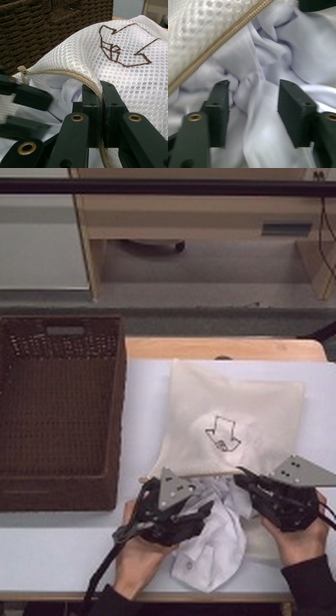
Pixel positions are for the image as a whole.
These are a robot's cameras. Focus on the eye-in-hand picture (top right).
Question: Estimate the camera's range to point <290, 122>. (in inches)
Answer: 3.3 inches

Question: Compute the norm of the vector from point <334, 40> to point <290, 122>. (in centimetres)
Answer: 9.2 centimetres

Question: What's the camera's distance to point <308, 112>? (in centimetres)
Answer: 7.2 centimetres

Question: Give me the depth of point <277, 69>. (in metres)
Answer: 0.160 metres

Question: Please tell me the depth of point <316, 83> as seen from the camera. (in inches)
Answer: 6.1 inches

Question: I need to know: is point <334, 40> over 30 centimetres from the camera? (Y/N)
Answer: N

